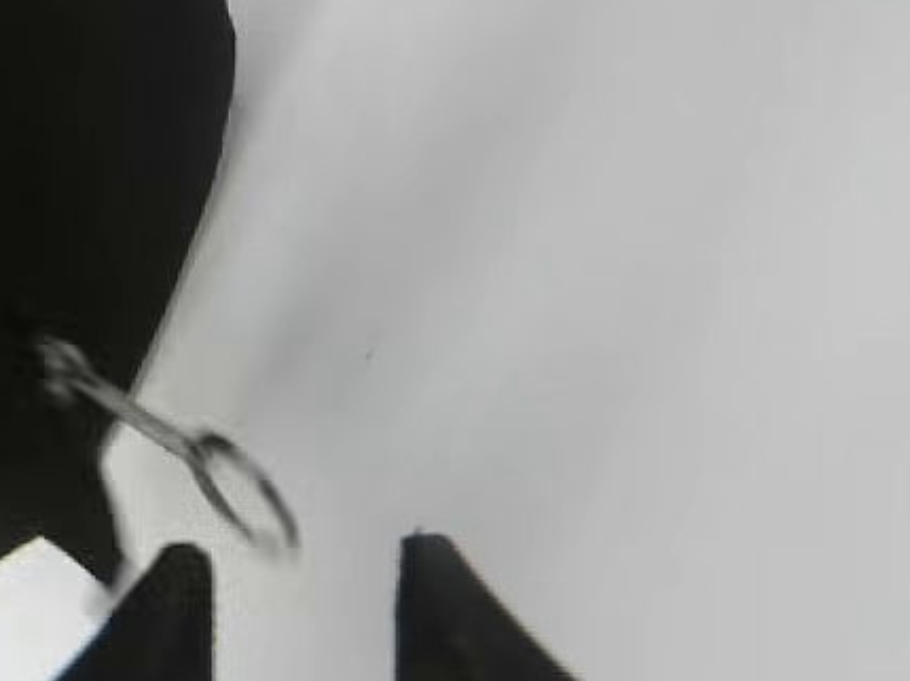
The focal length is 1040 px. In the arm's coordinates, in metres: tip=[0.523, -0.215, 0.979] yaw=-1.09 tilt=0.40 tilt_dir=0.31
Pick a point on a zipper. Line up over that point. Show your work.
Zipper: pixel (168, 443)
Going straight down, the gripper lands at: (253, 469)
Gap right in the picture ≈ -0.026 m
Gap up in the picture ≈ 0.009 m
Picture right, in the arm's axes = (cos(yaw), sin(yaw)) = (cos(-1.09), sin(-1.09)) = (0.462, -0.887)
Picture up, in the arm's axes = (-sin(yaw), cos(yaw)) = (0.887, 0.462)
Move = gap right · picture right + gap up · picture up = -0.026 · (0.462, -0.887) + 0.009 · (0.887, 0.462) = (-0.004, 0.027) m
Target = tip + move = (0.523, -0.215) + (-0.004, 0.027) = (0.519, -0.188) m
Distance to move = √((-0.004)² + 0.027²) = 0.027 m
Lined up before the move (within 0.02 m)? 0.027 ≥ 0.02, so no
